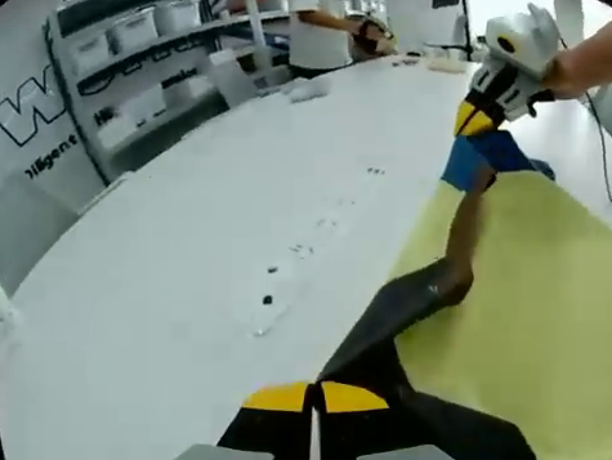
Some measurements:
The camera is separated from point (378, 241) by two hundred fifty-seven millimetres.
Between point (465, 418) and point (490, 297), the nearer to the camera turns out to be point (465, 418).
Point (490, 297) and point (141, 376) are three hundred four millimetres apart.
